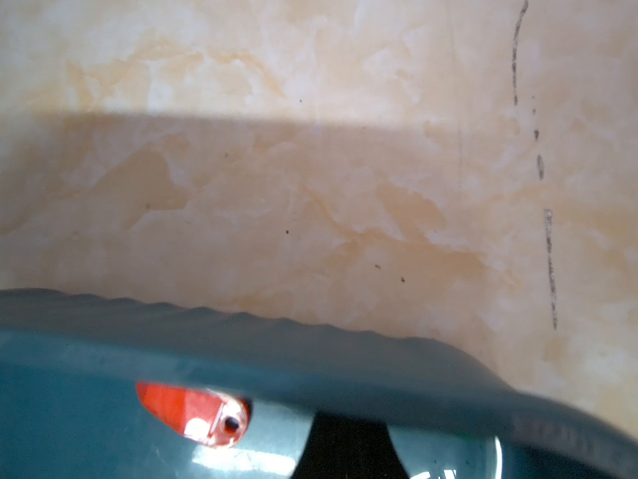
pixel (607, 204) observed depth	9 centimeters
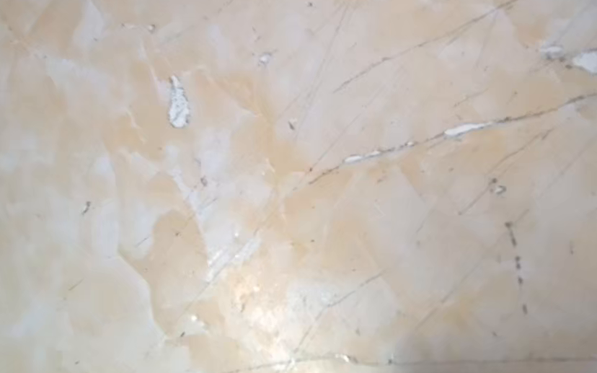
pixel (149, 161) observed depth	16 centimeters
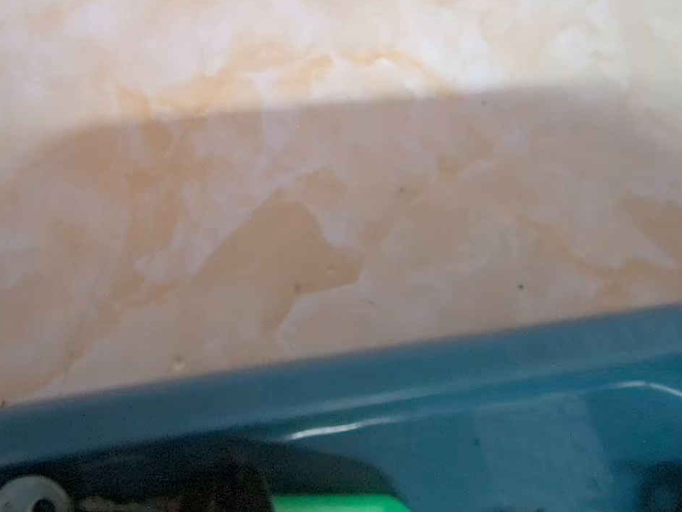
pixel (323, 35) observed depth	15 centimeters
